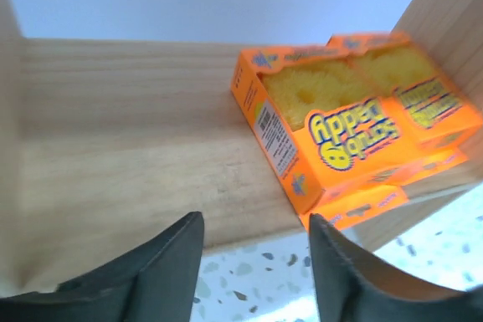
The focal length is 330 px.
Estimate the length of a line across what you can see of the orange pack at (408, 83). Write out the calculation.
Actual size ≈ 14.2 cm
Opposite edges: (364, 34), (461, 142)
Size in the image = √((461 − 364)² + (142 − 34)²) = 145 px
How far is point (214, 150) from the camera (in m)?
0.246
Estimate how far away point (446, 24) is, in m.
0.328
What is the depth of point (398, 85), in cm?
29.4
